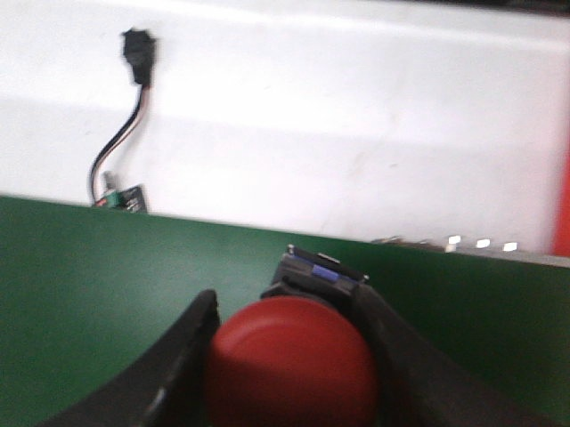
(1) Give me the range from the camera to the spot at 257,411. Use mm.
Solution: I'd estimate 81 mm.
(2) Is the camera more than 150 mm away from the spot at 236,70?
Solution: Yes
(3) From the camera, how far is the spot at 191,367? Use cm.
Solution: Approximately 8.2 cm.
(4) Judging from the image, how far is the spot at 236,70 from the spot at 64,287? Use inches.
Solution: They're about 7.3 in apart.
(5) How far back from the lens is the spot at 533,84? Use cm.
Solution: It's 30.0 cm away.
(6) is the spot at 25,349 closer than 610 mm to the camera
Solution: Yes
